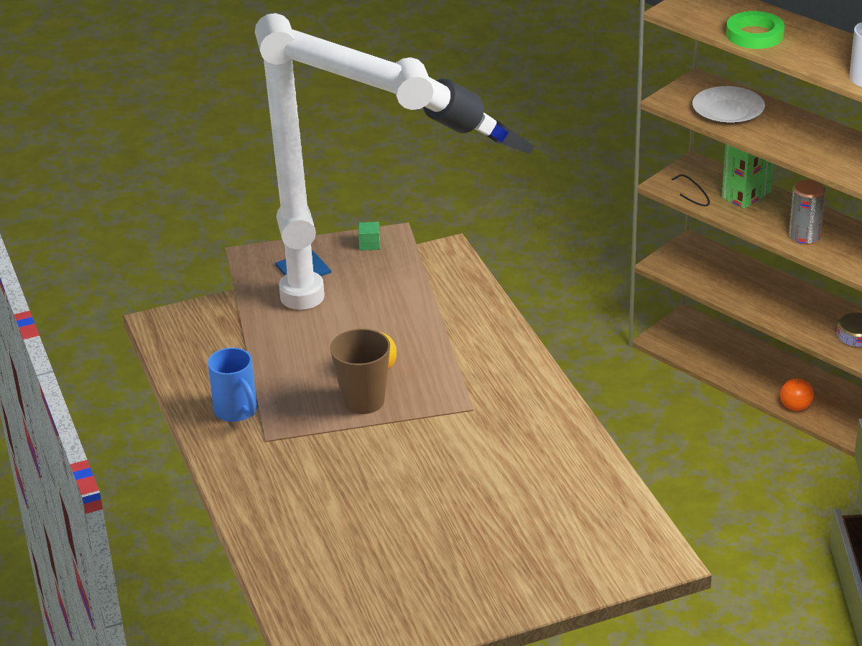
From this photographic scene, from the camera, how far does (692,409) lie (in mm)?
4408

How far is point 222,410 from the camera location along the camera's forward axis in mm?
2976

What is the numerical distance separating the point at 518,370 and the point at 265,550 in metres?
0.53

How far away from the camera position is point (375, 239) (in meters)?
3.32

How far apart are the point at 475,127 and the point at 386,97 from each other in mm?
2577

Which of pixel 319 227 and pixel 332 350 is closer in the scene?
pixel 332 350

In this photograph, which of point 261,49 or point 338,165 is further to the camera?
point 338,165

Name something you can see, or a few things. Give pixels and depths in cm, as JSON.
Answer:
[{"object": "block", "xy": [369, 235], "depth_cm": 331.8}]

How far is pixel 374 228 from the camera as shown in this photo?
332.6 centimetres

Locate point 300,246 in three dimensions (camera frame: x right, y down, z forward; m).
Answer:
(-0.205, -0.120, 3.135)

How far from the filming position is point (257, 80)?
18.564 ft

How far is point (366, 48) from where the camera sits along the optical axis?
578.7cm

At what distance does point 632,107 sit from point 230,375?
2.76 meters

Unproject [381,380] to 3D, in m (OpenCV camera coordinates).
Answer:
(-0.073, 0.085, 2.956)

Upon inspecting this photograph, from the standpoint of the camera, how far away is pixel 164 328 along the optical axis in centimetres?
318.0

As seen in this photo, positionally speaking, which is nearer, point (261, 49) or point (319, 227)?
point (261, 49)

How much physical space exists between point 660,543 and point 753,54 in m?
1.50

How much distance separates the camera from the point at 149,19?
5.97 m
